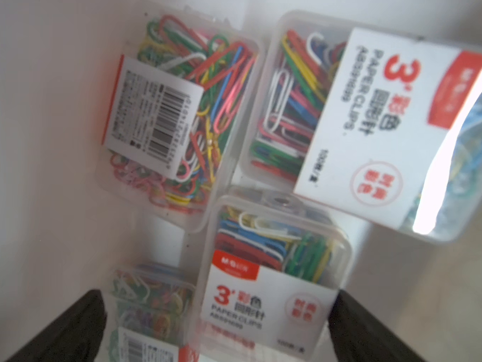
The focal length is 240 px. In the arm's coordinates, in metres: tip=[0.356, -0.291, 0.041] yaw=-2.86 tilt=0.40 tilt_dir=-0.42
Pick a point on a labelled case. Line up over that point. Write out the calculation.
Labelled case: pixel (288, 108)
Spot straight below the gripper: (213, 302)
Error right in the image ≈ 0.024 m
Error up in the image ≈ 0.071 m
Image right, in the arm's axes = (cos(yaw), sin(yaw)) = (cos(-2.86), sin(-2.86)) = (-0.961, -0.278)
Image up, in the arm's axes = (-sin(yaw), cos(yaw)) = (0.278, -0.961)
Move = error right * image right + error up * image up = 0.024 * (-0.961, -0.278) + 0.071 * (0.278, -0.961) = (-0.003, -0.075) m
Goal = tip + move = (0.356, -0.291) + (-0.003, -0.075) = (0.353, -0.366) m
Length of the move = sqrt((-0.003)^2 + (-0.075)^2) = 0.075 m
Lined up already (within 0.02 m)? 0.075 >= 0.02, so no
